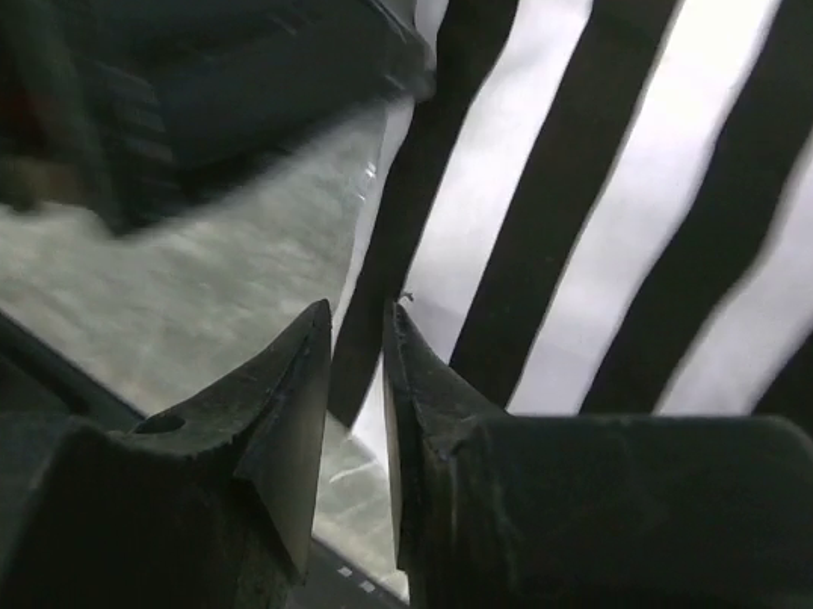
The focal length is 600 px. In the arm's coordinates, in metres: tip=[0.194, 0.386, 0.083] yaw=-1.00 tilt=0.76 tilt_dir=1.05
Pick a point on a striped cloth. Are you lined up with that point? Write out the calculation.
Striped cloth: at (603, 222)
Spot straight below the gripper: (425, 268)
Error right in the picture: about 0.054 m
Error up in the picture: about 0.020 m
Picture right, in the arm's axes = (cos(yaw), sin(yaw)) = (cos(-1.00), sin(-1.00)) = (0.540, -0.841)
Picture up, in the arm's axes = (-sin(yaw), cos(yaw)) = (0.841, 0.540)
Move = error right * picture right + error up * picture up = 0.054 * (0.540, -0.841) + 0.020 * (0.841, 0.540) = (0.046, -0.035) m
New position = tip + move = (0.194, 0.386) + (0.046, -0.035) = (0.240, 0.351) m
Length of the move = sqrt(0.046^2 + (-0.035)^2) = 0.058 m
Lined up (within 0.02 m)? 0.058 >= 0.02, so no
